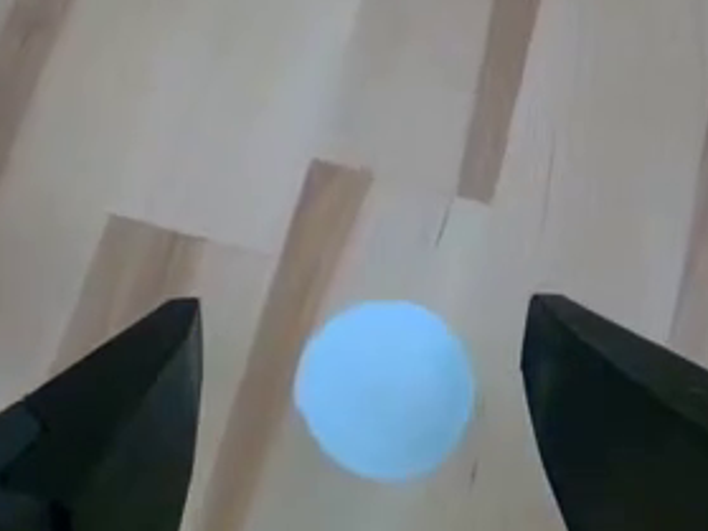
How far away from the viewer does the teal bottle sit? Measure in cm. 12.1 centimeters
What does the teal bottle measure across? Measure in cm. 2.6 centimeters
